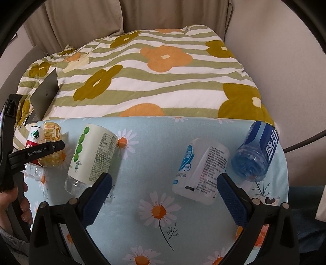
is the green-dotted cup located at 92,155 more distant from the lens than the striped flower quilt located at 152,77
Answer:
no
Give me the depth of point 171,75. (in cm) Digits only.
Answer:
53.7
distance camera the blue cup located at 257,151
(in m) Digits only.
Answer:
0.138
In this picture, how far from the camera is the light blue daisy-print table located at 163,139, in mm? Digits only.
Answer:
215
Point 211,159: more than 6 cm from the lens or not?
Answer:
yes
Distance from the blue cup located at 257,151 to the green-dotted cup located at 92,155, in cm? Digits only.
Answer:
22.7
